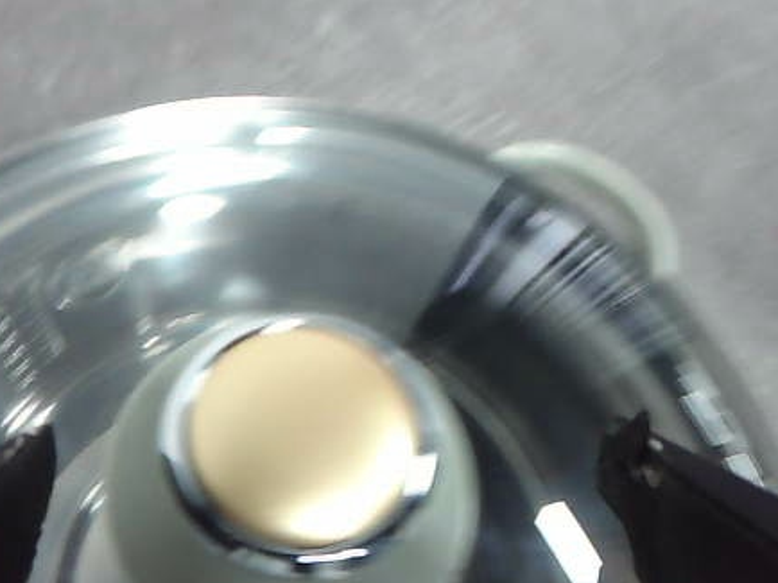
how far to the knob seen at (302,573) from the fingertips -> 22 mm
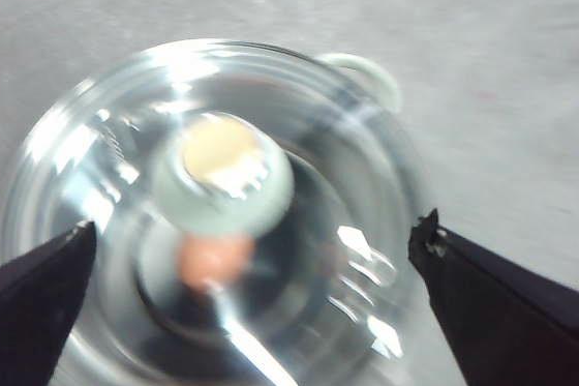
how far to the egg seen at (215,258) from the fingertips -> 207 mm
